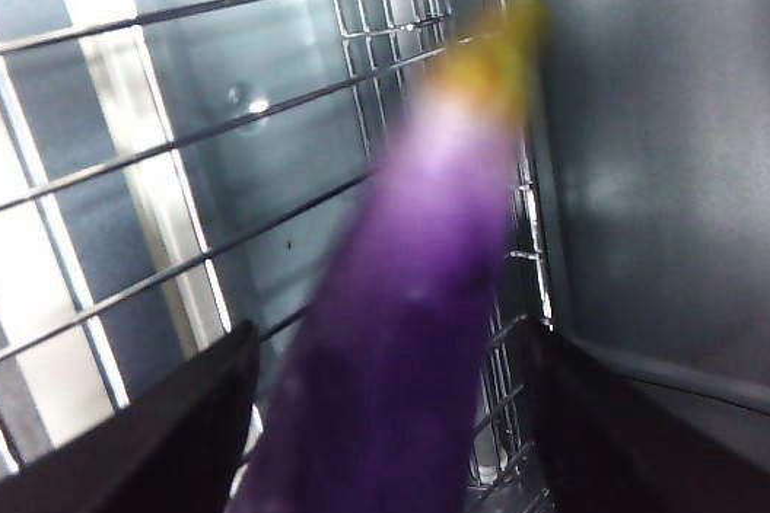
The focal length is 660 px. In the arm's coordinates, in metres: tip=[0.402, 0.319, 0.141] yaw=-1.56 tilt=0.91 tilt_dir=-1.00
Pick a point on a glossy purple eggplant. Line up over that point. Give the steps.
Glossy purple eggplant: at (398, 346)
Where the gripper would land: (393, 340)
Offset right in the picture ≈ -0.001 m
Offset up in the picture ≈ -0.001 m
Picture right, in the arm's axes = (cos(yaw), sin(yaw)) = (cos(-1.56), sin(-1.56)) = (0.011, -1.000)
Picture up, in the arm's axes = (-sin(yaw), cos(yaw)) = (1.000, 0.011)
Move = offset right × picture right + offset up × picture up = -0.001 × (0.011, -1.000) + (-0.001) × (1.000, 0.011) = (-0.001, 0.001) m
Target = tip + move = (0.402, 0.319) + (-0.001, 0.001) = (0.401, 0.320) m
Length of the move = √((-0.001)² + 0.001²) = 0.001 m
Lined up before moving (within 0.02 m)? 0.001 < 0.02, so yes
